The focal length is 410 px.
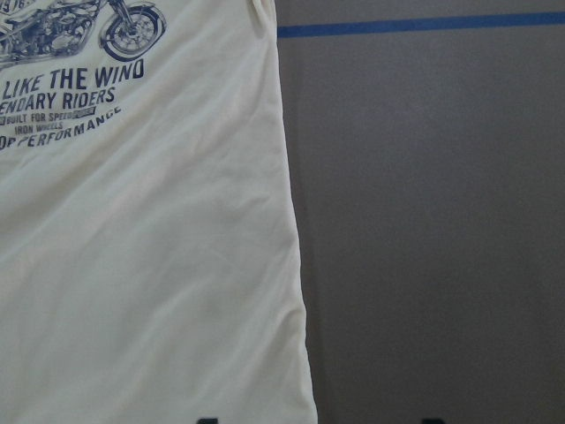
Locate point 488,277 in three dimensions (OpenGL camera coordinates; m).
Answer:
(0.112, -0.037, -0.224)

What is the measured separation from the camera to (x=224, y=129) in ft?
0.89

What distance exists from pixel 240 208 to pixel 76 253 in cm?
10.2

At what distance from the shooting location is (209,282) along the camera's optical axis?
24.0 centimetres

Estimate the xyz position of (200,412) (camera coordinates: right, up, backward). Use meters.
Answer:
(-0.043, -0.106, -0.214)

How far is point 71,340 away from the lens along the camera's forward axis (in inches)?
9.12

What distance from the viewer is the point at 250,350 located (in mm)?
222

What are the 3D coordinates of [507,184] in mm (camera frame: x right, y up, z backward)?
(131, 16, -240)

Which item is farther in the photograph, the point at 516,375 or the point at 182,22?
the point at 182,22

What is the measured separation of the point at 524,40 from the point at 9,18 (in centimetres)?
39.1

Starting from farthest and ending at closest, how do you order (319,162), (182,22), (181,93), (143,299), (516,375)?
(182,22) > (181,93) > (319,162) > (143,299) > (516,375)

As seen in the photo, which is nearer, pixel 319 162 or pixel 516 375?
pixel 516 375

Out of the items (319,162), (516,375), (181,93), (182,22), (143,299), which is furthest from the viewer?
(182,22)

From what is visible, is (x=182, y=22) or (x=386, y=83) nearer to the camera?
(x=386, y=83)

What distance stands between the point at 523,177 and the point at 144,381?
24.5 cm

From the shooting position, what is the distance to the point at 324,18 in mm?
294

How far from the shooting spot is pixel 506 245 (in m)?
0.23

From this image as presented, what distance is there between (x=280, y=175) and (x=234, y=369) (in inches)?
4.57

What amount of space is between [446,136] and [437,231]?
0.205 ft

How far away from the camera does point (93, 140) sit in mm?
274

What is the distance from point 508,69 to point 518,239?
114 millimetres

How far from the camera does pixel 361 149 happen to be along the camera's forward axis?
0.26 m

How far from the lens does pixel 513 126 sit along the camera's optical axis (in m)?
0.25
